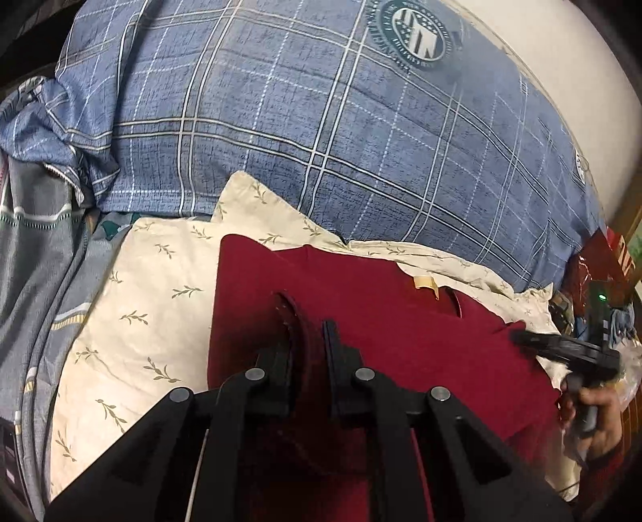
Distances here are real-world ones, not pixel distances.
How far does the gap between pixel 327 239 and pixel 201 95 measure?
0.216 metres

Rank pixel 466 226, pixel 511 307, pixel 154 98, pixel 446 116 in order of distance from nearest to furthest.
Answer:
pixel 154 98 → pixel 446 116 → pixel 466 226 → pixel 511 307

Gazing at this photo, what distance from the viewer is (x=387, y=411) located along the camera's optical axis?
60 mm

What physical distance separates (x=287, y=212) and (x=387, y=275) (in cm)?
12.2

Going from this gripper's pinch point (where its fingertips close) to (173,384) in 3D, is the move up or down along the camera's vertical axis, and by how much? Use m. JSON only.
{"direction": "down", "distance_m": 0.036}

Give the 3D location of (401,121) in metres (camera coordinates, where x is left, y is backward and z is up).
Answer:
(-0.110, -0.244, 0.168)

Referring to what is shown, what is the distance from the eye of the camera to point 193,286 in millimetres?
184

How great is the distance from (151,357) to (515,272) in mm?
555

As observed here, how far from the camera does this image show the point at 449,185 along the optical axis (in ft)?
0.925

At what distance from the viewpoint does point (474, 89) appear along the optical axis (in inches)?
8.89

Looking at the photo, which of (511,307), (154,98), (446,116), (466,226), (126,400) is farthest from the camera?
(511,307)

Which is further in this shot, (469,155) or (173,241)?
(469,155)

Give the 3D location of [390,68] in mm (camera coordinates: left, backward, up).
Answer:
(-96, -214, 230)

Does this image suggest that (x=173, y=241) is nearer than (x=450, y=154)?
Yes

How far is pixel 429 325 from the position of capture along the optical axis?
0.201 meters

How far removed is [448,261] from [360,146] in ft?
0.677

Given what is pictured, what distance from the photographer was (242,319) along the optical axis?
0.428 ft

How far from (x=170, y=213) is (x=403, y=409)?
0.285 m

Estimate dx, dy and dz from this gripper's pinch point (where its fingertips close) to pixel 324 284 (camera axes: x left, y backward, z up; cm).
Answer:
(-1.3, -6.8, 1.7)

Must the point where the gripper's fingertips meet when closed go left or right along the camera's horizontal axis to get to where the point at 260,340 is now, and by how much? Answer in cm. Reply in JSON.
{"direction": "left", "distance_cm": 2.5}

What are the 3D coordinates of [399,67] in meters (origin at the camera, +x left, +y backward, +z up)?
(-0.109, -0.213, 0.235)

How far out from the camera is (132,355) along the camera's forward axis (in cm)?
12.0

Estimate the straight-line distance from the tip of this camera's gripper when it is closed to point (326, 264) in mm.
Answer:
101

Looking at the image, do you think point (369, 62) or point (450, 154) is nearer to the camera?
point (369, 62)

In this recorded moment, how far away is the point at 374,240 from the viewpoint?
0.308m

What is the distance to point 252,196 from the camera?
0.234m

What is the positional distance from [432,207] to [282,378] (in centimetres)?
29.3
